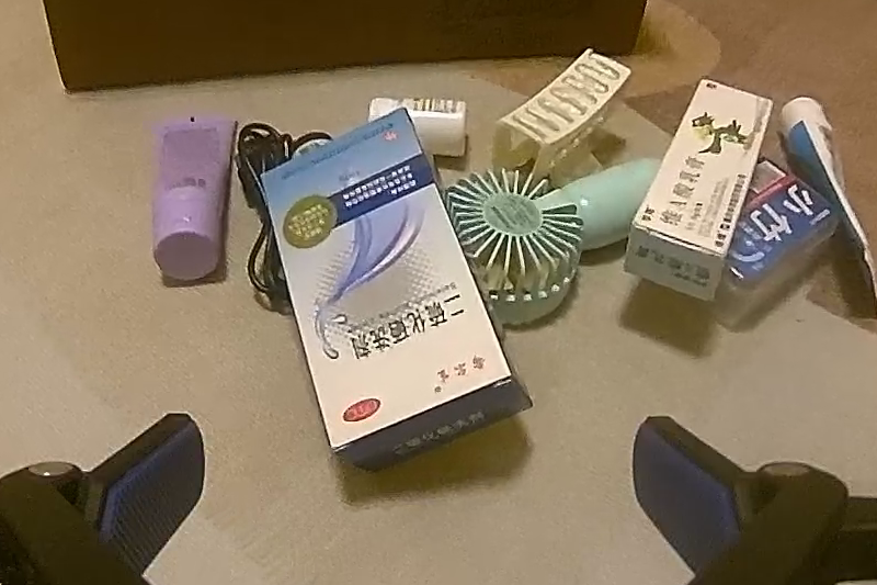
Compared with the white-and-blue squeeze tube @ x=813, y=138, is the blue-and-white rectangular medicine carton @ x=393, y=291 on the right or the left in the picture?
Left
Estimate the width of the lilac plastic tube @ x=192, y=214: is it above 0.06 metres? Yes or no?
No
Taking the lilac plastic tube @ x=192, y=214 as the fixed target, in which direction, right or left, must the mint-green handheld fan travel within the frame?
Left
